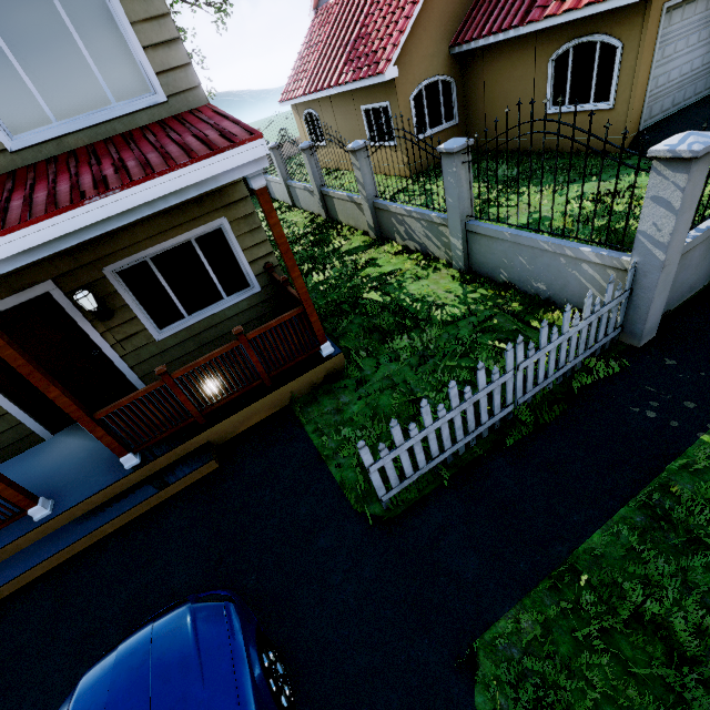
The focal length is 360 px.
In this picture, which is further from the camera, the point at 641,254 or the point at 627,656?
the point at 641,254

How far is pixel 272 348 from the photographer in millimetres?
6312

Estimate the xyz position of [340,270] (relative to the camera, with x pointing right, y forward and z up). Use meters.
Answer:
(-0.38, 8.92, 2.13)

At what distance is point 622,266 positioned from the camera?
4555 millimetres

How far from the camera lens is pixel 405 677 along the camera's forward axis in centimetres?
291

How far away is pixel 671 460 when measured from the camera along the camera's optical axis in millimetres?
3619

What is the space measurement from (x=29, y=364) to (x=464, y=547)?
5.00 m

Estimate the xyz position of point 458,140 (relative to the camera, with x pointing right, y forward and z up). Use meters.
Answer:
(1.72, 5.87, 3.55)

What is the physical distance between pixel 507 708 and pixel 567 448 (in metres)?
2.43

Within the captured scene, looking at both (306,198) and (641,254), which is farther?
(306,198)

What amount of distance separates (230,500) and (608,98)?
1303 centimetres

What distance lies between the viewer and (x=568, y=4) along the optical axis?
873 cm

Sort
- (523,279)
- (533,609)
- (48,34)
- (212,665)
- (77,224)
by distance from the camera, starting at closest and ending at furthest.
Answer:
(212,665)
(533,609)
(77,224)
(48,34)
(523,279)

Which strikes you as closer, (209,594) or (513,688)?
(513,688)

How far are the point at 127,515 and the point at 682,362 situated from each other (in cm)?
741

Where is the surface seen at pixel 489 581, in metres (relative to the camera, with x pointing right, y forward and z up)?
(1.23, 3.25, -2.08)

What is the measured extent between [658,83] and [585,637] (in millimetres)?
12888

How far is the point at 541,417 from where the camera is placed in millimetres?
4391

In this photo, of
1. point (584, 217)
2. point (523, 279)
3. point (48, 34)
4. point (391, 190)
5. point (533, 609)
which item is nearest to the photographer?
point (533, 609)

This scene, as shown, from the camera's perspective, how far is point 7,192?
386 cm

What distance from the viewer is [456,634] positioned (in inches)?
119

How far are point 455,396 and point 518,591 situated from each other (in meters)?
1.80

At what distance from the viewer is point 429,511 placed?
12.7 feet
